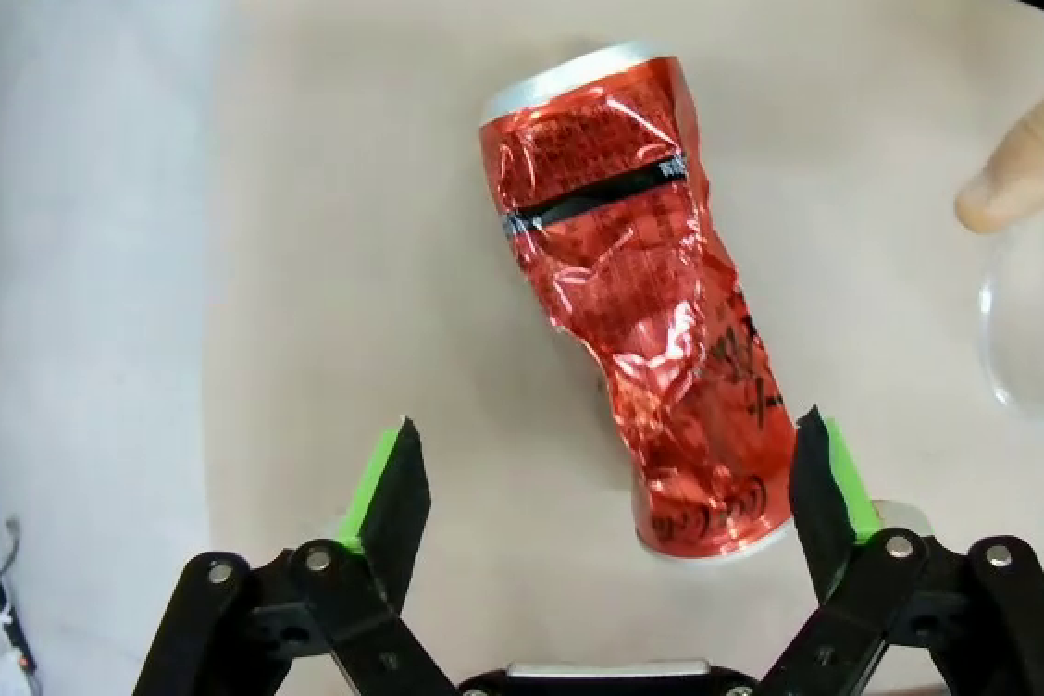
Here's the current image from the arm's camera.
<question>So how far away from us is the crushed red can in this picture (mm)?</question>
<answer>approximately 146mm</answer>
<question>What's the grasp width for the crushed red can (mm)?</question>
<answer>approximately 41mm</answer>
